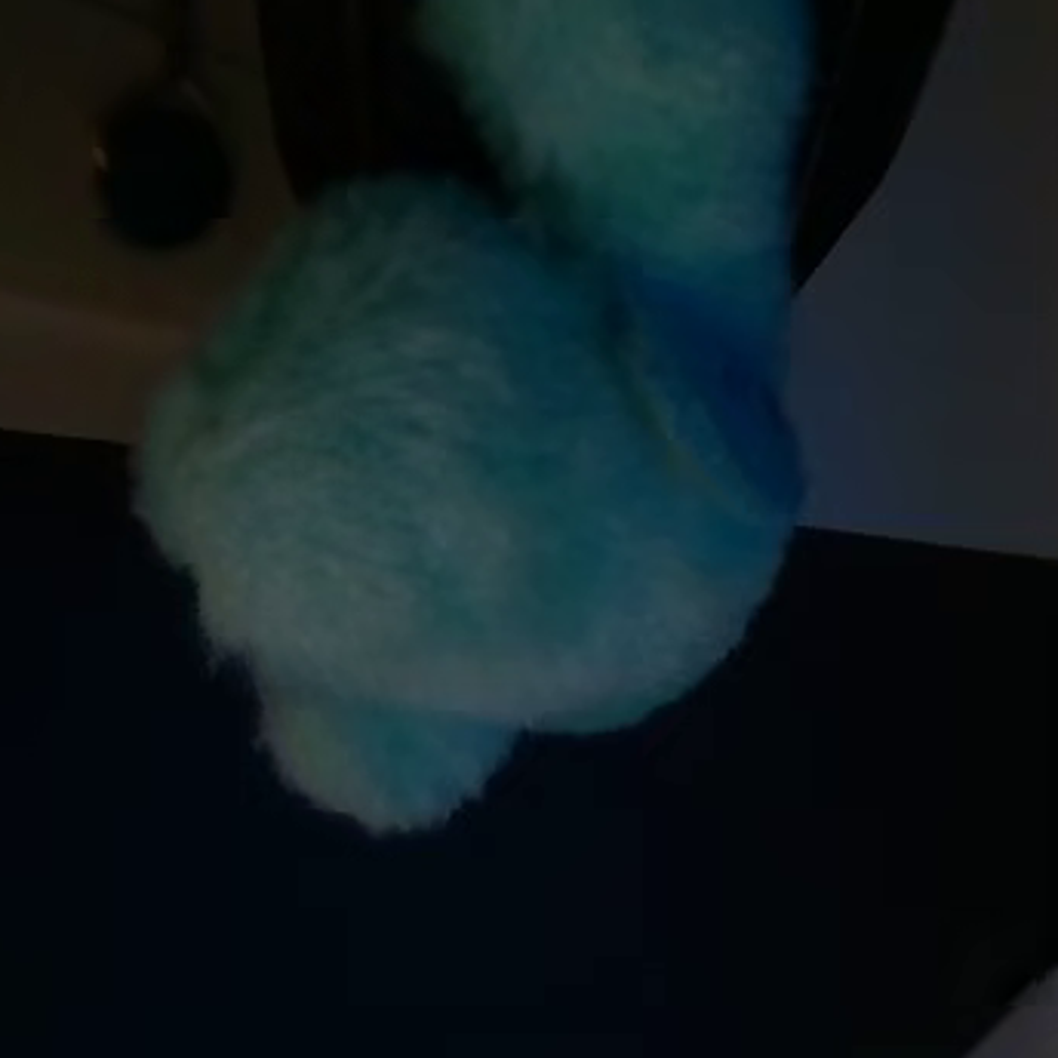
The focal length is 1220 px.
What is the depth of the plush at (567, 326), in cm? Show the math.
Actual size ~ 3.5 cm
Endpoints: (225, 319), (782, 331)
Size in the image = sqrt((782 - 225)**2 + (331 - 319)**2) = 557 px
Distance from the camera = focal length * actual size / size in the image = 1220 * 3.5 / 557 = 7.7 cm
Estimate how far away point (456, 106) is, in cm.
7.3
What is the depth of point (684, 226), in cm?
7.1
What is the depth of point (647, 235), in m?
0.072
